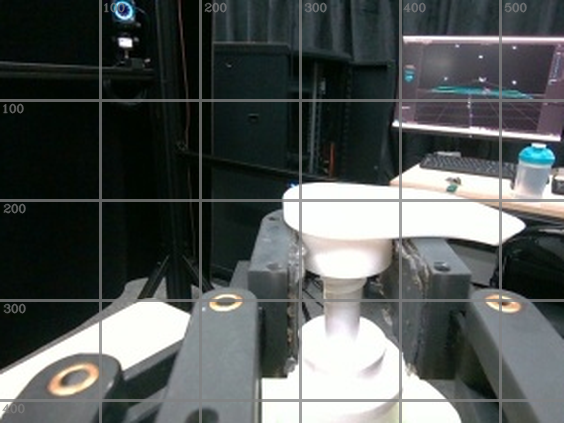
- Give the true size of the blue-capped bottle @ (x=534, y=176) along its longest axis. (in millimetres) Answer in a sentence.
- It's 157 millimetres long.
